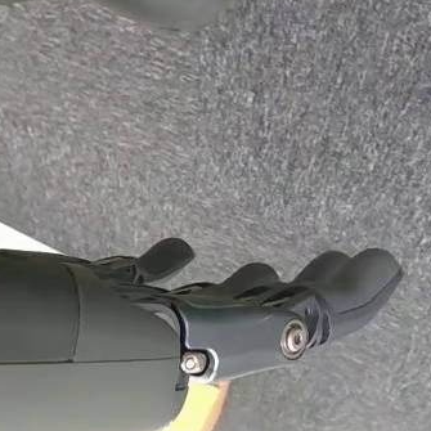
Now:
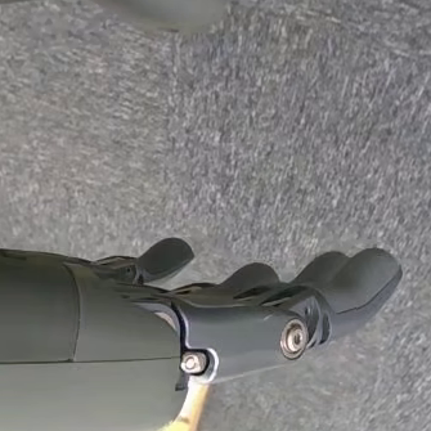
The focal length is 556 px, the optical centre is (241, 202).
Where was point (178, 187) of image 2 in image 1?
[210, 150]
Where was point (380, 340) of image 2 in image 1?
[414, 309]
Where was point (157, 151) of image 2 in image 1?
[189, 112]
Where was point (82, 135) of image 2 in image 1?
[114, 96]
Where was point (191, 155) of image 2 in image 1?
[223, 116]
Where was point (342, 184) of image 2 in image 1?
[380, 147]
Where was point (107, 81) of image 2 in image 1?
[138, 40]
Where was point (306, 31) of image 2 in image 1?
out of view
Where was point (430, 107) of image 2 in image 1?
out of view
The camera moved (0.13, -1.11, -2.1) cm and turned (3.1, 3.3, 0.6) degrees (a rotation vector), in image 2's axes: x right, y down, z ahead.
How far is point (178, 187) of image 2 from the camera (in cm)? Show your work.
In image 1: (210, 150)
Lens distortion: small
With the camera's turn undone = (210, 150) rotated by (-3.1, -3.3, -0.6) degrees = (178, 181)
Shift in y = 181 - 187 = -6 px, too small to triangulate
Estimated depth: about 104.0 cm
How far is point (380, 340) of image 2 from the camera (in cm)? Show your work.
In image 1: (414, 309)
Lens distortion: small
With the camera's turn undone = (414, 309) rotated by (-3.1, -3.3, -0.6) degrees = (383, 337)
Shift in x = 383 - 380 = 3 px, too small to triangulate
Estimated depth: about 113.4 cm
